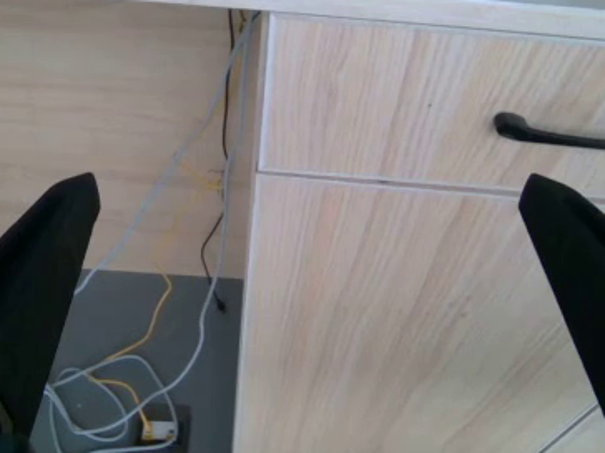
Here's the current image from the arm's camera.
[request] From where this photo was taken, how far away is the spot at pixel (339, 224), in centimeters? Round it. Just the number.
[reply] 44
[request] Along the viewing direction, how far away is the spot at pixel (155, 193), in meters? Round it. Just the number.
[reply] 1.11
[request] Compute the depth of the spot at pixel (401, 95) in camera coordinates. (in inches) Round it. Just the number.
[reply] 13
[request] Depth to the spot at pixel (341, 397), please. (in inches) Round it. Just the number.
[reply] 27
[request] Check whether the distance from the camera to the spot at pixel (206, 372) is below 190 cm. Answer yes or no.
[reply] yes
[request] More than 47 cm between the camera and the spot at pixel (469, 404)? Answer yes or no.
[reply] yes
